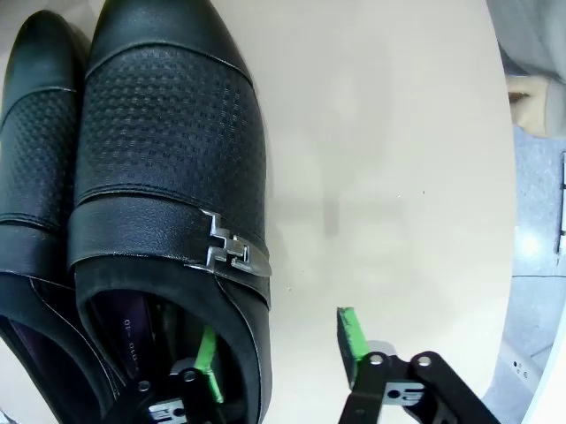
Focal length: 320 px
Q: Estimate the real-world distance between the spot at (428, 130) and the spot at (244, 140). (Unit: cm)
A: roughly 11 cm
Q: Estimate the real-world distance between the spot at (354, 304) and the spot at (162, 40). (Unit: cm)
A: roughly 19 cm
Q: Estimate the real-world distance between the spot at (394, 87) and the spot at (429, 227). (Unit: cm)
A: roughly 9 cm
